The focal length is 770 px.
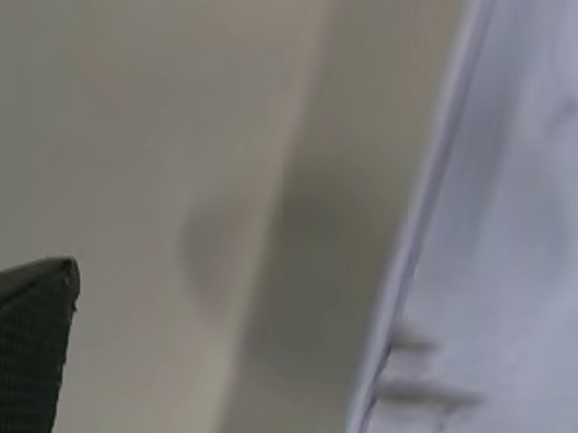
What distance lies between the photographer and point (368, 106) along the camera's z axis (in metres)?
0.121

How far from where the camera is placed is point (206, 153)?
0.406 ft

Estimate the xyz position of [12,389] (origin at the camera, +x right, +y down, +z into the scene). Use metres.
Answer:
(-0.028, 0.017, 0.077)

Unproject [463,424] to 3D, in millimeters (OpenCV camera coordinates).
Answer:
(25, 30, 113)

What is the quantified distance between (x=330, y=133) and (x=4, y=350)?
6.3cm

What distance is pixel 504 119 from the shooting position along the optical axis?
0.379 feet

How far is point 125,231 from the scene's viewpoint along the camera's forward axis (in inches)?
4.86

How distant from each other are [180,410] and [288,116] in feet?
0.162

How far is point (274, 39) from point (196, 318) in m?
0.046

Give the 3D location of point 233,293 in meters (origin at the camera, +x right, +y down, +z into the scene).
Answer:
(-0.009, 0.012, 0.122)

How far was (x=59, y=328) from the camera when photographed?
0.307 feet

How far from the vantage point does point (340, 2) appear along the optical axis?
122 mm

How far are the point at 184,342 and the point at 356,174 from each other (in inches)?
1.48

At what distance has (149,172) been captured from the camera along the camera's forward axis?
124mm

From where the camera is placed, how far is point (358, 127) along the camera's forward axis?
12.1 centimetres

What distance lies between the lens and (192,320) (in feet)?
0.400
